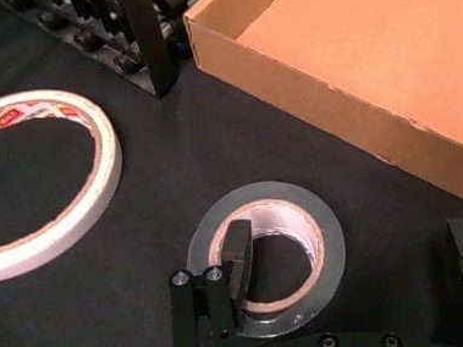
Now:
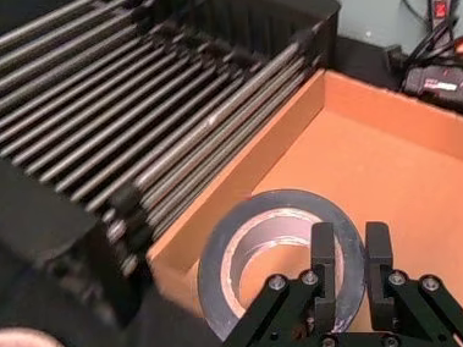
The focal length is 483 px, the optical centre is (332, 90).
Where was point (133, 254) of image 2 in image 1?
[169, 19]
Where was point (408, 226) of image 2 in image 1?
[459, 20]
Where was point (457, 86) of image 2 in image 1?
out of view
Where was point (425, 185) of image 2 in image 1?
out of view
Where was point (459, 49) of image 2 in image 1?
out of view
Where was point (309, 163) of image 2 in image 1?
out of view
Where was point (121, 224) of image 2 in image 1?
out of view
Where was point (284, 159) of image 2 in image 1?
out of view
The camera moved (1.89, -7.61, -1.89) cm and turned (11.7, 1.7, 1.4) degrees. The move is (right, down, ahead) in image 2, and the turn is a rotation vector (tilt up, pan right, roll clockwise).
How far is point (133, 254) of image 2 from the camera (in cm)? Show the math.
Match in image 1: (169, 19)
Lens distortion: small
Without the rotation = (169, 19) rotated by (-11.7, -1.7, -1.4) degrees = (154, 122)
Disparity in y = 122 - 254 = -132 px
Pixels from centre = 122 - 90 = 32 px
Depth = (focal length × move down - pixels from centre × move ahead) / disparity = (483 × (-7.61) - 32 × (-1.89)) / (-132) = (-3675.63 - (-60.48)) / (-132) = -3615.15 / (-132) = 27.4 cm
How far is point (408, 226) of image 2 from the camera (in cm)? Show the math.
Match in image 1: (459, 20)
Lens distortion: small
Without the rotation = (459, 20) rotated by (-11.7, -1.7, -1.4) degrees = (442, 116)
Disparity in y = 116 - 226 = -110 px
Pixels from centre = 116 - 90 = 26 px
Depth = (focal length × move down - pixels from centre × move ahead) / disparity = (483 × (-7.61) - 26 × (-1.89)) / (-110) = (-3675.63 - (-49.14)) / (-110) = -3626.49 / (-110) = 33.0 cm
